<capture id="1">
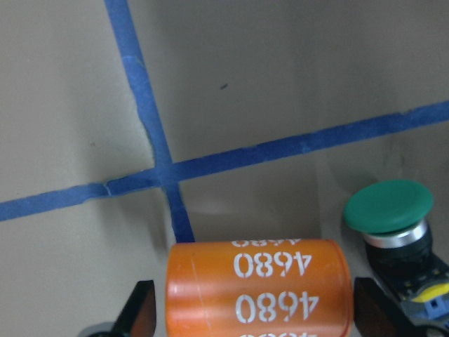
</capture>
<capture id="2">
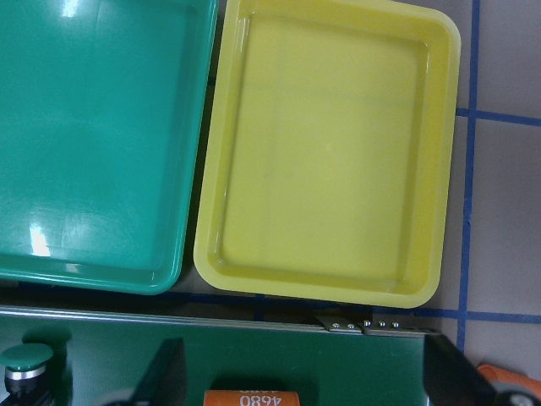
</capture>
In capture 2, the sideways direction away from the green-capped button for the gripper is right.
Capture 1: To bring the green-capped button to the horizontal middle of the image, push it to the left.
